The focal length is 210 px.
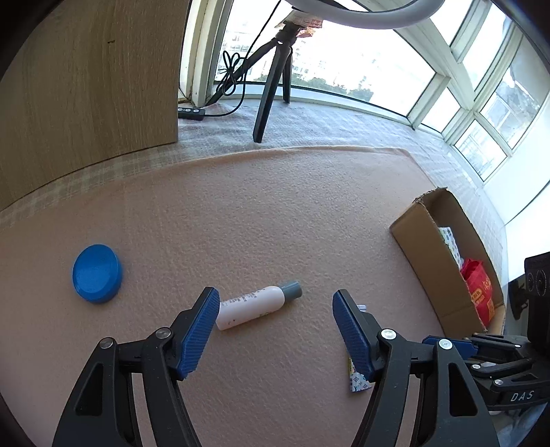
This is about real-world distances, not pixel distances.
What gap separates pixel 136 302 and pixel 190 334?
0.10m

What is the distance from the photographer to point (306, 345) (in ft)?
0.52

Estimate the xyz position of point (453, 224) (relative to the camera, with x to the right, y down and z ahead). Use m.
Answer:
(0.327, -0.019, 0.291)

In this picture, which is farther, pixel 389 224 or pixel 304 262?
pixel 389 224

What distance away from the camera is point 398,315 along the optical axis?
0.644 feet

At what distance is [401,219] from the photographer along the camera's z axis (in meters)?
0.24

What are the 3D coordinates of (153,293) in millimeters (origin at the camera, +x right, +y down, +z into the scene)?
(-98, 47, 144)

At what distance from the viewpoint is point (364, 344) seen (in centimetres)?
7.0

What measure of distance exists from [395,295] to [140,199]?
0.975 feet

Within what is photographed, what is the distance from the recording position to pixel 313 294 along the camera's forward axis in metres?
0.18

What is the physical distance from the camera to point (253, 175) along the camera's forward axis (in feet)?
0.79

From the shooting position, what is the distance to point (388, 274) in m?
0.22

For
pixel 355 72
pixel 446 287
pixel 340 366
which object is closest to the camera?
pixel 340 366

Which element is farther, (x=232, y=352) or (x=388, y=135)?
(x=388, y=135)

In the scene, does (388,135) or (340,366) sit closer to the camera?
(340,366)

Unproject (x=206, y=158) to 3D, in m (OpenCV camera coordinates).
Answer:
(-0.082, -0.090, 0.230)

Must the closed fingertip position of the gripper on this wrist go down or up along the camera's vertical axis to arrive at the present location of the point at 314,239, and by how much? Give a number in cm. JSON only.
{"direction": "up", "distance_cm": 3.0}

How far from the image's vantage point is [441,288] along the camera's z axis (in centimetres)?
20.0

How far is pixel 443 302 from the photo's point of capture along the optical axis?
0.651ft

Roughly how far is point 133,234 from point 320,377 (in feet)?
0.68

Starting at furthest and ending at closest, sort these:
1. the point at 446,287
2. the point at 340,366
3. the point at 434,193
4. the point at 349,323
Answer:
the point at 434,193 > the point at 446,287 > the point at 340,366 > the point at 349,323

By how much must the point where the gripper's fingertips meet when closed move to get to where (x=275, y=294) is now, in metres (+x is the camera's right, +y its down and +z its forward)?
(-0.001, 0.010, 0.026)

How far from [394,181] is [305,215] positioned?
0.24 meters

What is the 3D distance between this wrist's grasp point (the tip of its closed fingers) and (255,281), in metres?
0.05

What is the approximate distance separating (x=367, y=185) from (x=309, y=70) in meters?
0.34

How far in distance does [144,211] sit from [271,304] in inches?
5.83

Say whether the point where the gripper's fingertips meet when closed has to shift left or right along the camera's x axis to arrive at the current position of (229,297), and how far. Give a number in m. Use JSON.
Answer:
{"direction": "left", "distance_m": 0.037}
